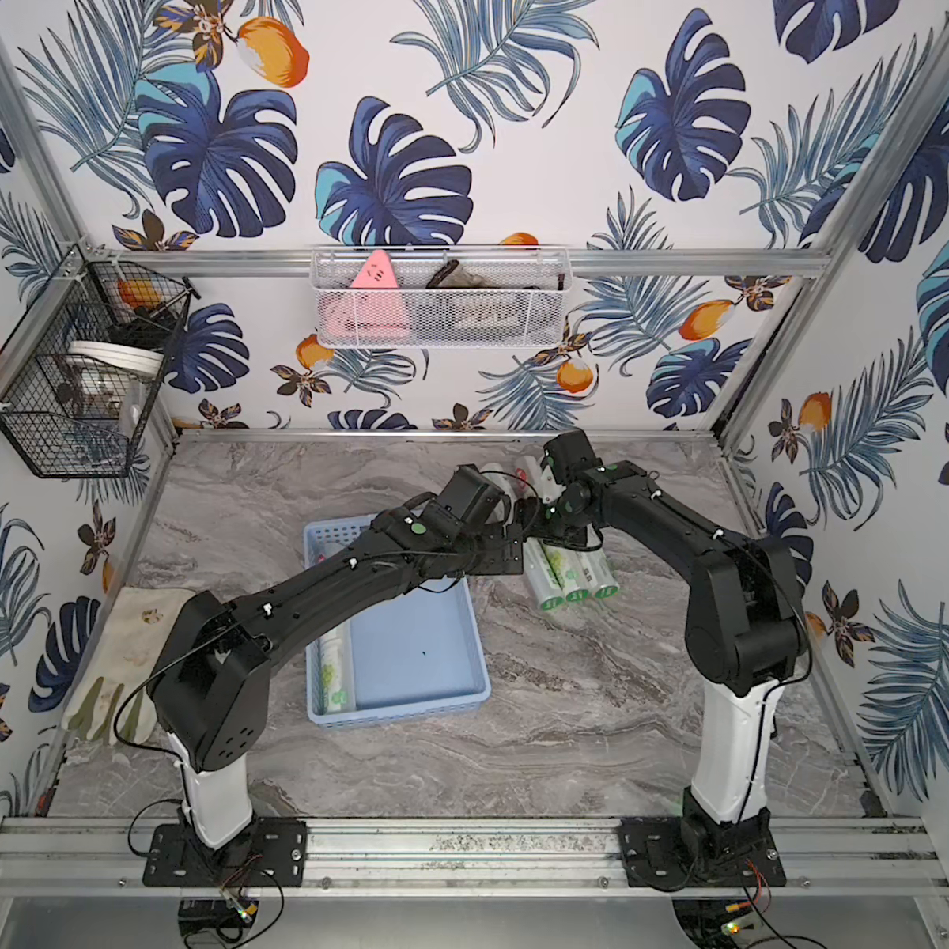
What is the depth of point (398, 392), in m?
1.222
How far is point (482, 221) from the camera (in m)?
0.933
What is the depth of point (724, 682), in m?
0.554
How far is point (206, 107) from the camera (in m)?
0.798
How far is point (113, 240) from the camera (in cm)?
94.5
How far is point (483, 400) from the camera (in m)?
1.226
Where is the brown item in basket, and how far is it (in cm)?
(451, 276), 92.3 cm
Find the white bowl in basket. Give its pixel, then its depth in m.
(115, 361), 0.802 m
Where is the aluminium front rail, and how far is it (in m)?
(350, 855), 0.771 m
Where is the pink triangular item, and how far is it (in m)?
(368, 311), 0.887 m
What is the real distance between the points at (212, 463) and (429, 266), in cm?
59.4
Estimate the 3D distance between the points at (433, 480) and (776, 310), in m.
0.685
